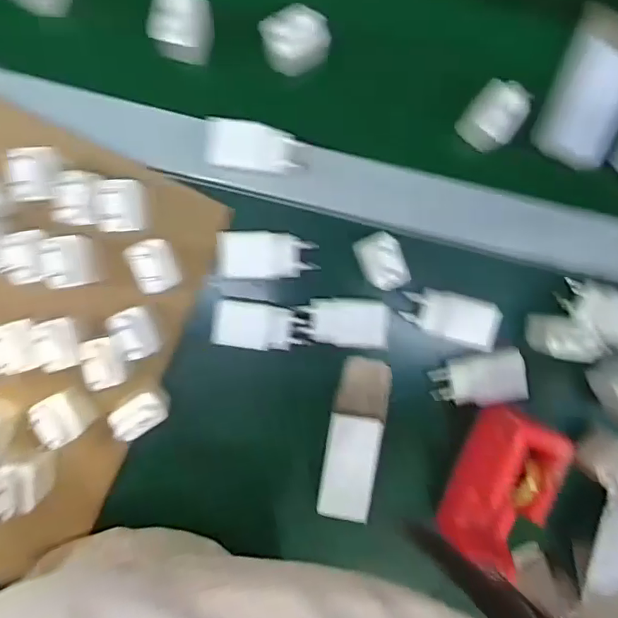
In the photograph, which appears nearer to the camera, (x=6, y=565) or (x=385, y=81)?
(x=6, y=565)

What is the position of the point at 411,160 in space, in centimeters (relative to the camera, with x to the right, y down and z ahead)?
(12.8, -18.5, 69.8)

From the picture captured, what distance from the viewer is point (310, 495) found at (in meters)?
0.496

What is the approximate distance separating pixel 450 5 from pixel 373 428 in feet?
1.524

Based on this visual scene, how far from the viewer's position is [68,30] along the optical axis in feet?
1.738

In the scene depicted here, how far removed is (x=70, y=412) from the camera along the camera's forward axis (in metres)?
0.446

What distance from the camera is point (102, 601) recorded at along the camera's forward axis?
248mm

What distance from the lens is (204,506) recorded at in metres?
0.492

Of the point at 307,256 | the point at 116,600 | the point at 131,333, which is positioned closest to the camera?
the point at 116,600

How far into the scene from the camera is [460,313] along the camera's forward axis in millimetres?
483

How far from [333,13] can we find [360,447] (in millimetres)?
539

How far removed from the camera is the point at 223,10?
72.8 centimetres

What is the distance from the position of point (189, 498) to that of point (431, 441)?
22.6 cm

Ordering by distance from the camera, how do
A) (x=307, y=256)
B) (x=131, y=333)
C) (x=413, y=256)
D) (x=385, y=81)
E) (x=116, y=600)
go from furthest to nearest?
(x=385, y=81), (x=413, y=256), (x=307, y=256), (x=131, y=333), (x=116, y=600)

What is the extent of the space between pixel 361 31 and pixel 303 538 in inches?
22.97

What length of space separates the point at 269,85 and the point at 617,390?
56.8 centimetres

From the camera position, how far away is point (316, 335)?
1.586 ft

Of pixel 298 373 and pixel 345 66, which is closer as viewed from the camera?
pixel 298 373

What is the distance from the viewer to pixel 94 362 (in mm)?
430

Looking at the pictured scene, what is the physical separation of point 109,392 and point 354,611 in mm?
304

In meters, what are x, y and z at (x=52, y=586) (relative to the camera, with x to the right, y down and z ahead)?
(-0.114, 0.123, 0.247)

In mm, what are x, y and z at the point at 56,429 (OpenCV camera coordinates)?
(-197, 94, 433)
